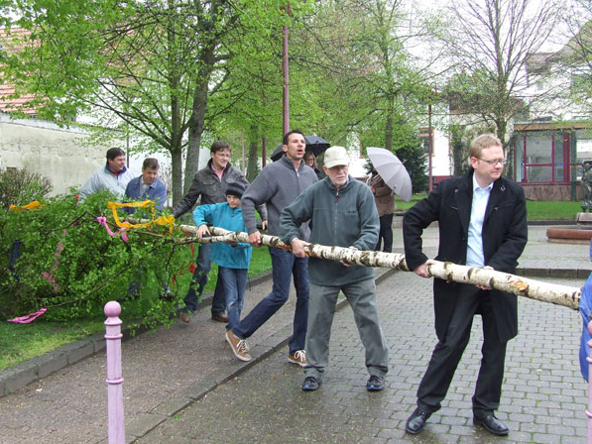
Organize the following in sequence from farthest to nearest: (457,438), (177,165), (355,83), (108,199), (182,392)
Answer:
1. (355,83)
2. (177,165)
3. (108,199)
4. (182,392)
5. (457,438)

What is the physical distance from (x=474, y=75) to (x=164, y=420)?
2428cm

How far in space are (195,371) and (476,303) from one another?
2.66 m

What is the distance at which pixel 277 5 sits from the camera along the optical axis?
41.7 ft

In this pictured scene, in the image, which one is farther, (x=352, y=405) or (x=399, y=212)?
(x=399, y=212)

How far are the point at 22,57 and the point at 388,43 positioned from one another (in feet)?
58.7

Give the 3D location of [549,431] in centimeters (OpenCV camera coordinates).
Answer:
(166, 137, 407)

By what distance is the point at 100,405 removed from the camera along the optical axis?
472 centimetres

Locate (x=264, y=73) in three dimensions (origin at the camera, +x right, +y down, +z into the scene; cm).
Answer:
(-85, -398, 1681)

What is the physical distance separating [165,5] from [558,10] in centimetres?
1759

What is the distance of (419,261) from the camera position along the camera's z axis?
4.04m

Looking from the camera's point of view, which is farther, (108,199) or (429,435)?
(108,199)

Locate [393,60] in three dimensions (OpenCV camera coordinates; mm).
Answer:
(4242, -7033, 27288)

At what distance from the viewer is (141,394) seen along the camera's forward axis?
16.2ft

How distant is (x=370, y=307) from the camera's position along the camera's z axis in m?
4.96

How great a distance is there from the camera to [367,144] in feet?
111

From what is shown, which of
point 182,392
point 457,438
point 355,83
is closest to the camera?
point 457,438

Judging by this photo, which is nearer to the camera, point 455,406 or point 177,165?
point 455,406

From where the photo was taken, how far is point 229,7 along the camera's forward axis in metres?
14.3

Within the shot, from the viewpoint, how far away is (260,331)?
6963mm

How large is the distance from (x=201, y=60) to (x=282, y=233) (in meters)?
10.4

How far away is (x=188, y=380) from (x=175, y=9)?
33.7 ft

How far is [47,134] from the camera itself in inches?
1058
